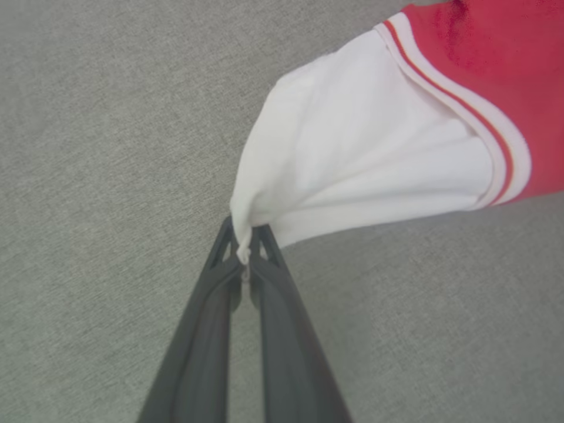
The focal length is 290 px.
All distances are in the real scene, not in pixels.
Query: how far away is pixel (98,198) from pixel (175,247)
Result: about 5.3 centimeters
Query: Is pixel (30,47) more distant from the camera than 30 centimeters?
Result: no
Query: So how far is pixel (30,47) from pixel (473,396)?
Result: about 34.0 centimeters
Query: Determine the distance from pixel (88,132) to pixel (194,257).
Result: about 9.8 centimeters
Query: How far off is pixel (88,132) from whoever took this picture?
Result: about 15.6 centimeters
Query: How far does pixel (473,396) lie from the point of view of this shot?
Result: about 15.7 centimeters
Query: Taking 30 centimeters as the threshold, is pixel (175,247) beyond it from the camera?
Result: no
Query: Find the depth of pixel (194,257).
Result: about 14.8 centimeters
